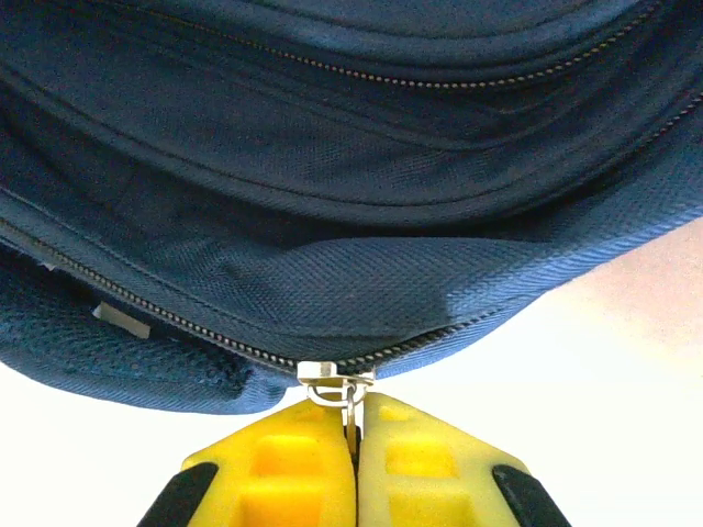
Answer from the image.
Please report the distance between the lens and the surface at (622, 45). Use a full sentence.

Measured from the camera, the surface at (622, 45) is 10.2 centimeters away.

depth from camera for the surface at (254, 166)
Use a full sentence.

The surface at (254, 166) sits 11.7 centimeters from the camera.

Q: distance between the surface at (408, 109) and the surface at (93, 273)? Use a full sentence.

The 3D distance between the surface at (408, 109) and the surface at (93, 273) comes to 9.2 centimeters.

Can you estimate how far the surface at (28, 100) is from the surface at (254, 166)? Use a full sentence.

The straight-line distance between the surface at (254, 166) and the surface at (28, 100) is 7.5 centimeters.

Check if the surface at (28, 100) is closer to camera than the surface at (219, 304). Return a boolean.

false

